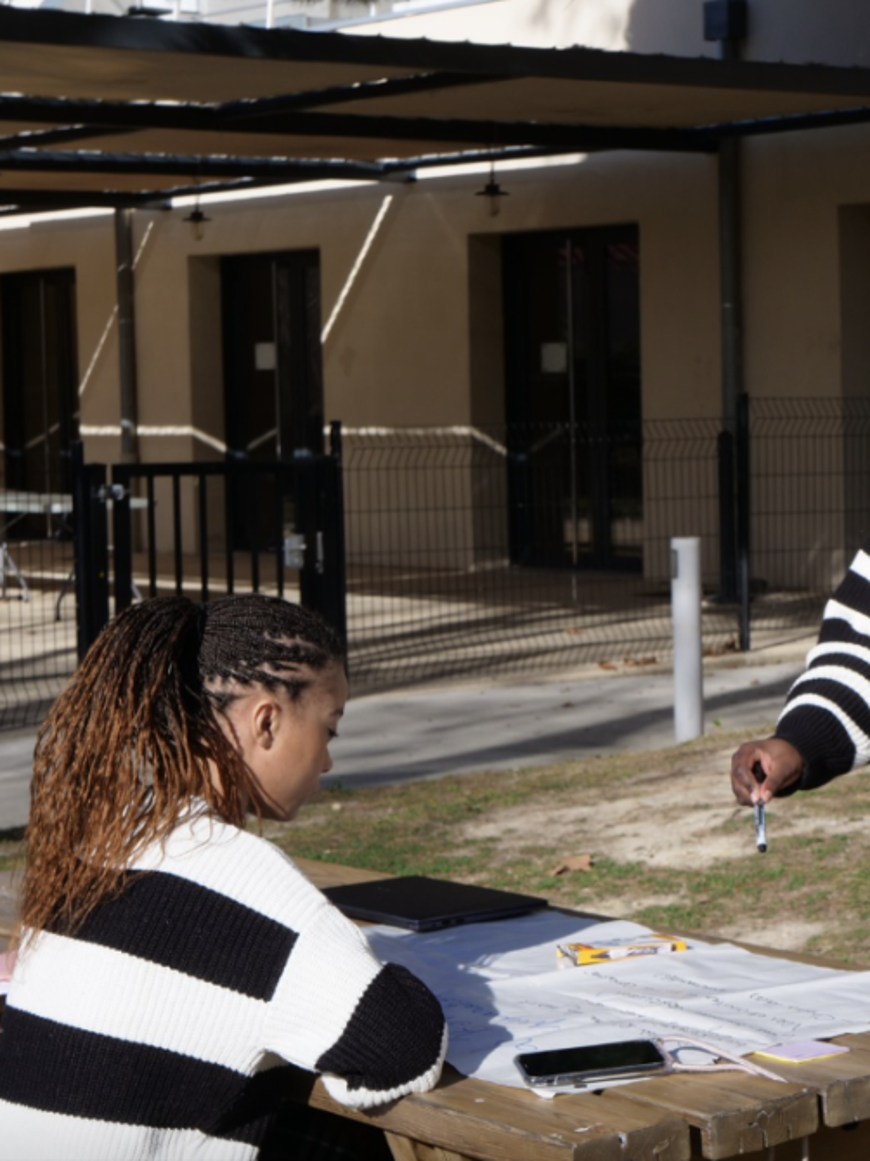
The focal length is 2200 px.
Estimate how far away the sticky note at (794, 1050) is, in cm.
274.4
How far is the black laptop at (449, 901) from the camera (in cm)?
370.5
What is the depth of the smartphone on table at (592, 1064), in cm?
266.8
